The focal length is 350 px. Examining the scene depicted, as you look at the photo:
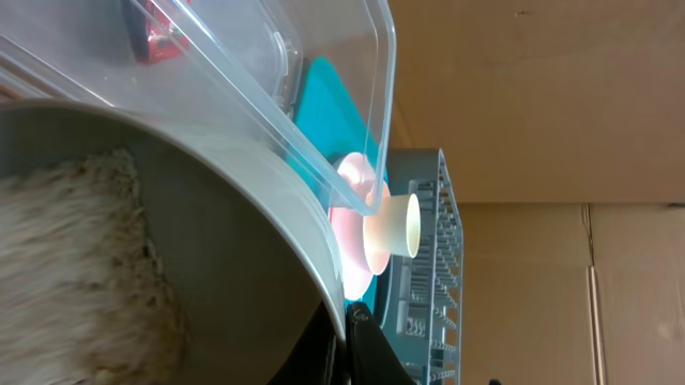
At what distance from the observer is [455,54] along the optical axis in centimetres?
60.2

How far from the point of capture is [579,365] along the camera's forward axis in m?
0.927

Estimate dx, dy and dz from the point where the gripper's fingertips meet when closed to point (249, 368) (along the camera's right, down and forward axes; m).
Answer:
(-0.037, 0.038, 0.046)

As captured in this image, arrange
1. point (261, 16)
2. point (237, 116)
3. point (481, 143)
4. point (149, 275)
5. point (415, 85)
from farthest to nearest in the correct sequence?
1. point (481, 143)
2. point (415, 85)
3. point (261, 16)
4. point (237, 116)
5. point (149, 275)

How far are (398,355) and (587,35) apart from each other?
55.9 centimetres

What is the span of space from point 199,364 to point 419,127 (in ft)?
2.475

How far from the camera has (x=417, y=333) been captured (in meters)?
0.499

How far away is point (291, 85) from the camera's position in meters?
0.335

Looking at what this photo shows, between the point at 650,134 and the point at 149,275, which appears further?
the point at 650,134

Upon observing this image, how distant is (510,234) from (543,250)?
0.103 metres

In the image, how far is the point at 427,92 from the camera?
2.316 feet

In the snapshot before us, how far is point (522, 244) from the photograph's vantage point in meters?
1.085

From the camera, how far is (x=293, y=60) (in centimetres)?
34.0

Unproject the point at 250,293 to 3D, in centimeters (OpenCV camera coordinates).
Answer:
(-3.8, 4.0, 14.1)

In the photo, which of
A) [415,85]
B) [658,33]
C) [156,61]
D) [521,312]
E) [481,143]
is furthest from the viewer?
[521,312]

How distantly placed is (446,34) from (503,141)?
0.351m

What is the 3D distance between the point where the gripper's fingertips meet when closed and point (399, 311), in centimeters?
45.3

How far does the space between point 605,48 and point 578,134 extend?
246mm

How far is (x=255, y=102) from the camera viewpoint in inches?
5.44

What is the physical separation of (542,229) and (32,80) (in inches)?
47.63

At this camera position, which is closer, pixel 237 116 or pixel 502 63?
pixel 237 116

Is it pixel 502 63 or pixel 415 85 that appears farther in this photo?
pixel 415 85

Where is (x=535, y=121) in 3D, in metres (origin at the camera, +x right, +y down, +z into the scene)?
(0.407, -0.154, 0.732)

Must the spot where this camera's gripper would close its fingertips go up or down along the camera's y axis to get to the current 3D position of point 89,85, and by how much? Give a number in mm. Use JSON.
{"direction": "up", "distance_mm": 87}

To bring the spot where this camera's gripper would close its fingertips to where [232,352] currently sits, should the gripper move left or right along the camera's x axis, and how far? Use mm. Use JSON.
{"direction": "left", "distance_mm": 45}

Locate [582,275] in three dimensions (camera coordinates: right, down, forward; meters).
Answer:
(0.692, 0.236, 0.997)

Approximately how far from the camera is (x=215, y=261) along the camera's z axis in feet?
0.457
